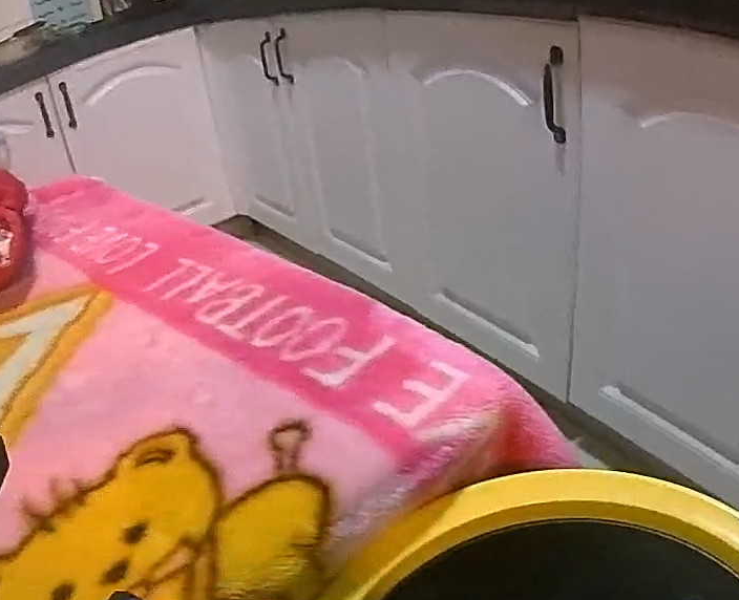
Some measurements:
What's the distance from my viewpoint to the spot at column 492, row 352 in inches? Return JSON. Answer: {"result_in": 43}
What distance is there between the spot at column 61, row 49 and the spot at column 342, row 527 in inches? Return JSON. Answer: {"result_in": 62}
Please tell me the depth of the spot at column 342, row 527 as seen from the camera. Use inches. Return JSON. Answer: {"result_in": 11}
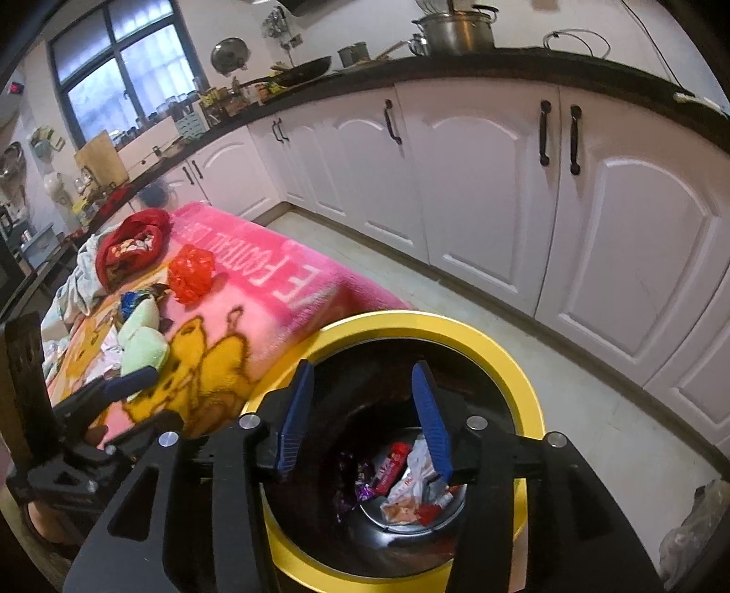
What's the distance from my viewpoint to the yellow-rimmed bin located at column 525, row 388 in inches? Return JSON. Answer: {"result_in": 7}
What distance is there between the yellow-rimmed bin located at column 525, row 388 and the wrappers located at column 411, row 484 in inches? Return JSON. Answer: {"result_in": 10}
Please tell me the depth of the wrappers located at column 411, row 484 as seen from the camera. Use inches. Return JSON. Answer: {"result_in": 13}
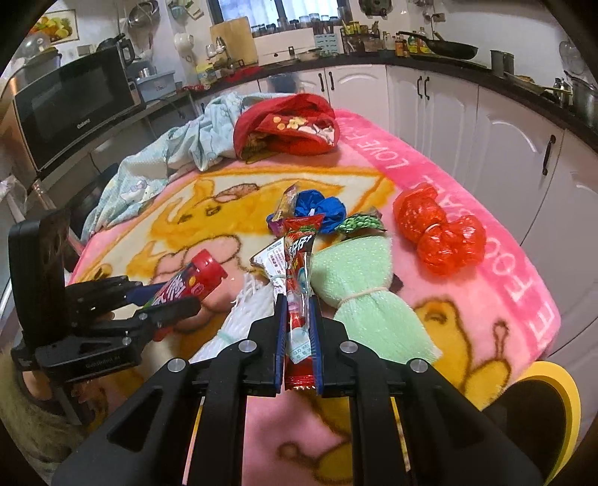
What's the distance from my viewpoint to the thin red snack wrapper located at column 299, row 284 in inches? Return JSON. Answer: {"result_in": 5}
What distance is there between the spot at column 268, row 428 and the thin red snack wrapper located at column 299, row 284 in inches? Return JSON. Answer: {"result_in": 5}
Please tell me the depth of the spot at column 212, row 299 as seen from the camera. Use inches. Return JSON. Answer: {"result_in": 9}
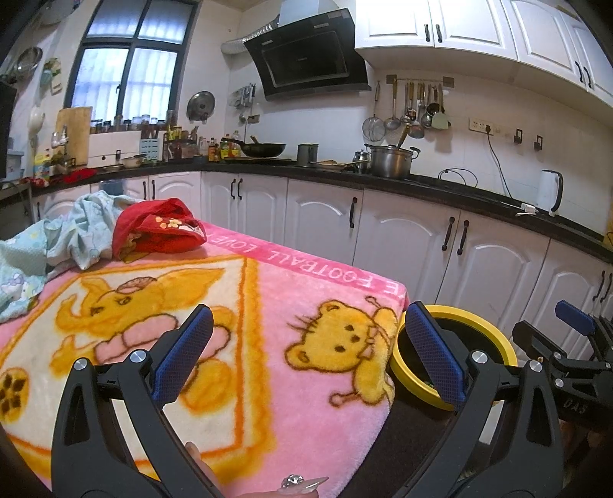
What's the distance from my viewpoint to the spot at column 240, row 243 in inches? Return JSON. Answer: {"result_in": 23}
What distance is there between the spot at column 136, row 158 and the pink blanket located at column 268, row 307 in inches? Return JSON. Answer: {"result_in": 70}
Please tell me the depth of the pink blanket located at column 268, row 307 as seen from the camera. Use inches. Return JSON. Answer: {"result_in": 13}
